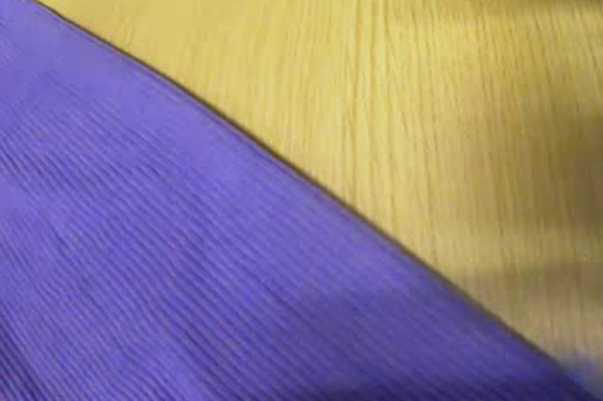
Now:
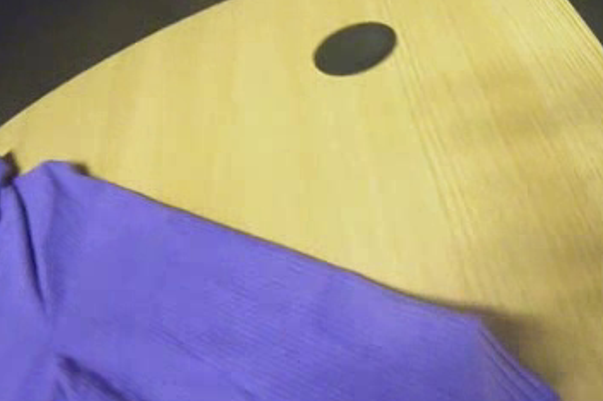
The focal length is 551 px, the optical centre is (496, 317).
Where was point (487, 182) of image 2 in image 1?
[420, 6]
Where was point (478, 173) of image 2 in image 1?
out of view
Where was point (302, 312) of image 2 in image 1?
[142, 144]
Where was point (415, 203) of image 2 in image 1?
[320, 22]
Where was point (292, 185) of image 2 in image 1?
[193, 0]
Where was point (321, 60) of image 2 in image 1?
out of view
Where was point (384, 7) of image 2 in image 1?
out of view
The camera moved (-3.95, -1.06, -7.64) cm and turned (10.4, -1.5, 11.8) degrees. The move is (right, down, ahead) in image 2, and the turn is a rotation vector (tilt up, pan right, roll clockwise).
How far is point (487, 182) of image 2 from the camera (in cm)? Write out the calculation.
In image 1: (420, 6)
Lens distortion: too large to triangulate
Estimated depth ≈ 26.1 cm
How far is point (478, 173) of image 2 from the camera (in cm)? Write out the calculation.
In image 1: out of view, so can't triangulate
Estimated depth ≈ 26.3 cm
